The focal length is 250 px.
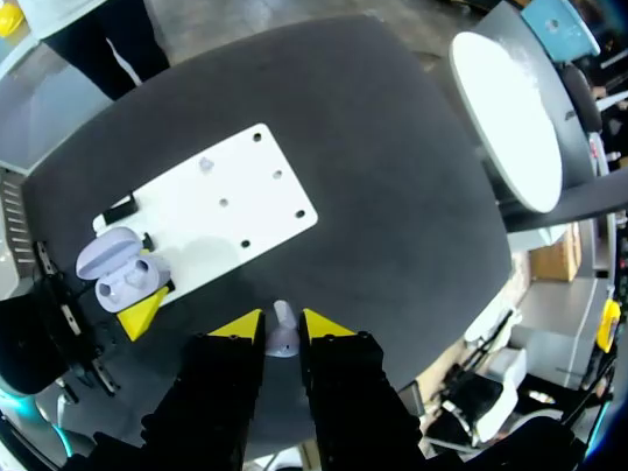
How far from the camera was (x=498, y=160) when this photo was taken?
0.452 m

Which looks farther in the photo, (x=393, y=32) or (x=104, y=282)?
(x=393, y=32)

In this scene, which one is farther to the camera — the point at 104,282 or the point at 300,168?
the point at 300,168

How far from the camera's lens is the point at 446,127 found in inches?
15.43

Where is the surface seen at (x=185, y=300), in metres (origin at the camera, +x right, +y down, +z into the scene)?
(-0.169, 0.089, 0.291)

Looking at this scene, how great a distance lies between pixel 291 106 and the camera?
33.4cm

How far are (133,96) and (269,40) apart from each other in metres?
0.259

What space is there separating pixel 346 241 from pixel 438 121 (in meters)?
0.297

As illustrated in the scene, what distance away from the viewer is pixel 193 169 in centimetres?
29.6

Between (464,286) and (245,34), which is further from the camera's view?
(245,34)

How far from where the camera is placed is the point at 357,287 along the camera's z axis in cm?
34.2

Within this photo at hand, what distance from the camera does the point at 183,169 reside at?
0.293 metres

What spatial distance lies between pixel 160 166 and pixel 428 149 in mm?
429

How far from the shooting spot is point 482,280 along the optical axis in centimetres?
39.6

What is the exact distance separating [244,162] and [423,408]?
118.6 cm

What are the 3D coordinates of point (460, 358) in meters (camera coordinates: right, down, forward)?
(0.990, 0.820, 1.281)

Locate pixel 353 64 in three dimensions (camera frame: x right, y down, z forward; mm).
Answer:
(77, -301, 359)

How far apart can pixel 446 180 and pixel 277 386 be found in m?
0.432

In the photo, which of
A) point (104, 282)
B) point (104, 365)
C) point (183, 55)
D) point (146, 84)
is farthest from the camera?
point (183, 55)

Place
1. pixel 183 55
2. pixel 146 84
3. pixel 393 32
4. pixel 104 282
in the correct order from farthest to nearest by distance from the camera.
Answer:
pixel 183 55
pixel 393 32
pixel 146 84
pixel 104 282

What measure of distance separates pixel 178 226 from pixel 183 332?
147 mm

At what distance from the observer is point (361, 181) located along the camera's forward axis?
0.350m

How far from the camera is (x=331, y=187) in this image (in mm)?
340
